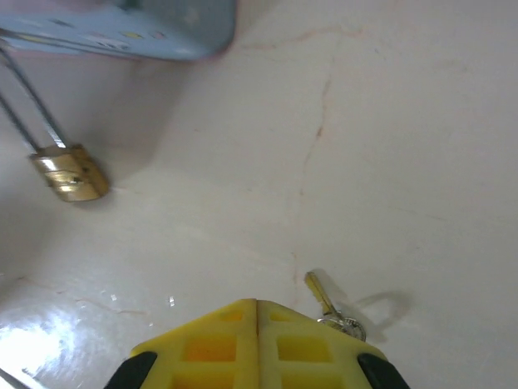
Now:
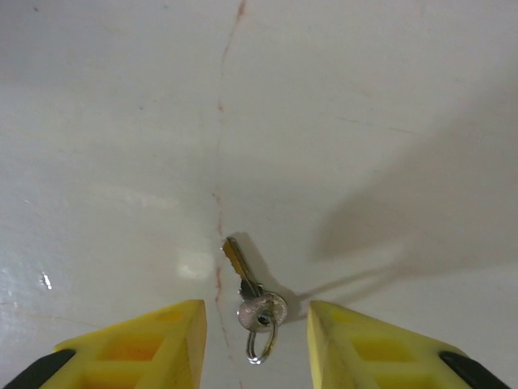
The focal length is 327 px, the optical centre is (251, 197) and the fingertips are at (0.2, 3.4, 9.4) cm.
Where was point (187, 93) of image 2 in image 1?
[279, 183]
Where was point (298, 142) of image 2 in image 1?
[356, 219]
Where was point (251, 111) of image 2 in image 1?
[323, 196]
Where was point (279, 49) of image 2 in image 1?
[344, 157]
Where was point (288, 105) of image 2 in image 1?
[350, 194]
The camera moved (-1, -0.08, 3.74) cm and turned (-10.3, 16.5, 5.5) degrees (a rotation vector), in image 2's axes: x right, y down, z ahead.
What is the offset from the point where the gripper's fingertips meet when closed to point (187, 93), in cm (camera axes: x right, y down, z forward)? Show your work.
Match in image 1: (279, 183)
Lens distortion: small
Corrected for the turn = (279, 183) rotated by (10.3, -16.5, -5.5) degrees = (179, 124)
Parallax in y = 124 − 93 = 31 px
Pixels from centre = 124 − 197 = -73 px
Depth = (focal length × move down − pixels from centre × move ahead) / parallax = (327 × (-0.08) − (-73) × 3.74) / 31 = (-26.16 − (-273.02)) / 31 = 246.86 / 31 = 8.0 cm
Right of the camera = (x − centre x) × depth / focal length = (187 − 251) × 8.0 / 327 = -1.6 cm
Down from the camera = (y − centre y) × depth / focal length = (93 − 197) × 8.0 / 327 = -2.5 cm
Offset = (right, down, depth) − fingertips = (-1.6, -2.5, 8.0) − (0.2, 3.4, 9.4) = (-1.8, -5.9, -1.4) cm
Between the fingers? no
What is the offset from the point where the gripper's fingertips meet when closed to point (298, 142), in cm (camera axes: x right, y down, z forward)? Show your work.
Match in image 1: (356, 219)
Lens distortion: small
Corrected for the turn = (356, 219) rotated by (10.3, -16.5, -5.5) degrees = (257, 155)
Parallax in x = 257 − 298 = -41 px
Pixels from centre = 257 − 251 = 6 px
Depth = (focal length × move right − pixels from centre × move ahead) / parallax = (327 × (-1) − 6 × 3.74) / (-41) = (-327 − 22.44) / (-41) = -349.44 / (-41) = 8.5 cm
Right of the camera = (x − centre x) × depth / focal length = (298 − 251) × 8.5 / 327 = 1.2 cm
Down from the camera = (y − centre y) × depth / focal length = (142 − 197) × 8.5 / 327 = -1.4 cm
Offset = (right, down, depth) − fingertips = (1.2, -1.4, 8.5) − (0.2, 3.4, 9.4) = (1.0, -4.8, -0.9) cm
Between the fingers? no
